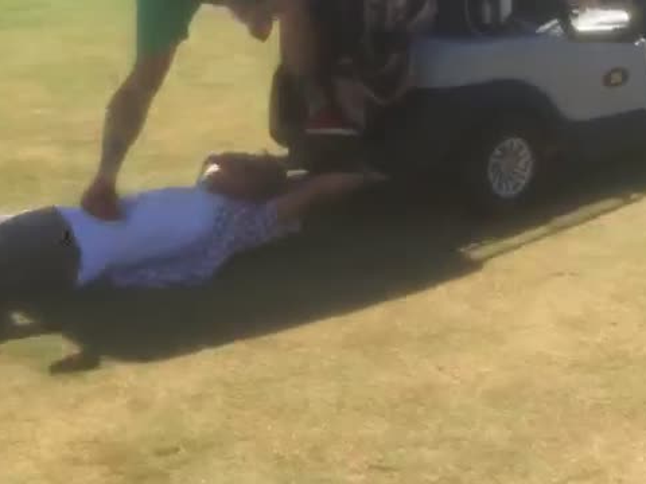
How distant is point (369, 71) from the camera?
607cm

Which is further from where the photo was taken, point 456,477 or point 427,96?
point 427,96

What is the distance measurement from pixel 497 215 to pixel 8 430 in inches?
107

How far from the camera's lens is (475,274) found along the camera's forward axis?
220 inches

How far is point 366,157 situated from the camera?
6.10 m

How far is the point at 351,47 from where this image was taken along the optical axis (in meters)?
6.19

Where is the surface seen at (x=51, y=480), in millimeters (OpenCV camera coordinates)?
(-765, 674, 3946)

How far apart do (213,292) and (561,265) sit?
141cm

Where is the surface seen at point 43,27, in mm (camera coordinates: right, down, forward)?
(-2307, -1774, 11550)

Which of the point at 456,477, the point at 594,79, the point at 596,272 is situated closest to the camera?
the point at 456,477

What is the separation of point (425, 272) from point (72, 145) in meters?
2.89

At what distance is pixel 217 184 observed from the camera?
19.0 feet

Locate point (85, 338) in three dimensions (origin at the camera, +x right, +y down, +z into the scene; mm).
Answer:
(-850, 344, 5002)

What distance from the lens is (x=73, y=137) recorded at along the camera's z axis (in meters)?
7.99

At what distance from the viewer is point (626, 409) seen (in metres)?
4.33

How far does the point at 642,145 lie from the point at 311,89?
208 centimetres

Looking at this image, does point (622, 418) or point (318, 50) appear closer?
point (622, 418)

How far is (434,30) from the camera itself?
617 centimetres

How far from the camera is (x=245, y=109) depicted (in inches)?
336

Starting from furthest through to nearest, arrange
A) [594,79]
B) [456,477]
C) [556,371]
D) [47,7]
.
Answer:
[47,7] > [594,79] > [556,371] > [456,477]

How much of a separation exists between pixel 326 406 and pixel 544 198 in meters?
2.54

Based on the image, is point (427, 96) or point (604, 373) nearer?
point (604, 373)

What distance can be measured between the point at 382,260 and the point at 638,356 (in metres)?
1.40
